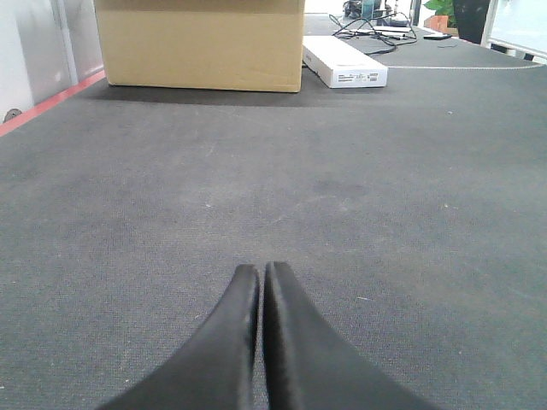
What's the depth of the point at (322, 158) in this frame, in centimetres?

Around 63.5 cm.

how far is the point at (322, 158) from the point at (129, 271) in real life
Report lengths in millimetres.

Approximately 346 mm.

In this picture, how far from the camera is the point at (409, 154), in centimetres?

65.2 cm from the camera.

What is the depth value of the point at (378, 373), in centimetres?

About 6.8 cm from the camera.

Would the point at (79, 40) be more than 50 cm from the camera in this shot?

Yep

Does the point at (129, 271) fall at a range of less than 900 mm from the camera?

Yep

